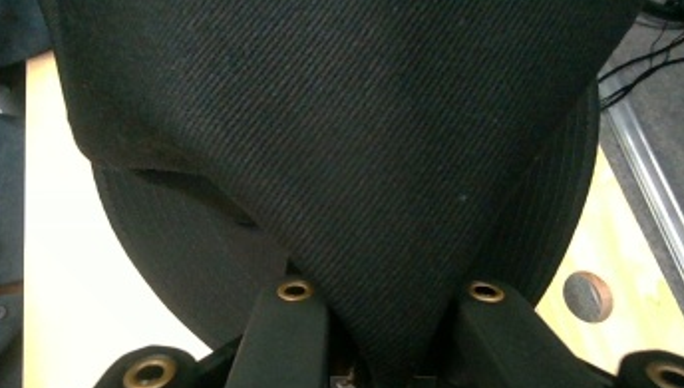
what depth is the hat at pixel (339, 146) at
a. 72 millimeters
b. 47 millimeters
a
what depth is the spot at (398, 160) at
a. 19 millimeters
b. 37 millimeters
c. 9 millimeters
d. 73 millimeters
d
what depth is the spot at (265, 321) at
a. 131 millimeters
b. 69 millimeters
b
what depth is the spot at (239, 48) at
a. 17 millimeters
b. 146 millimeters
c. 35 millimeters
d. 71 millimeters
d
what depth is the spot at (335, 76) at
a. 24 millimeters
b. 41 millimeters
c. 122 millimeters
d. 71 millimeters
d
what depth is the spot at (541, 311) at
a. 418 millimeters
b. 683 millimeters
a
